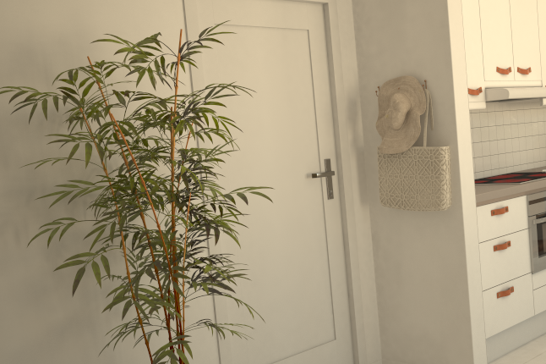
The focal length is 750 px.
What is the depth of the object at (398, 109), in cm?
378.8
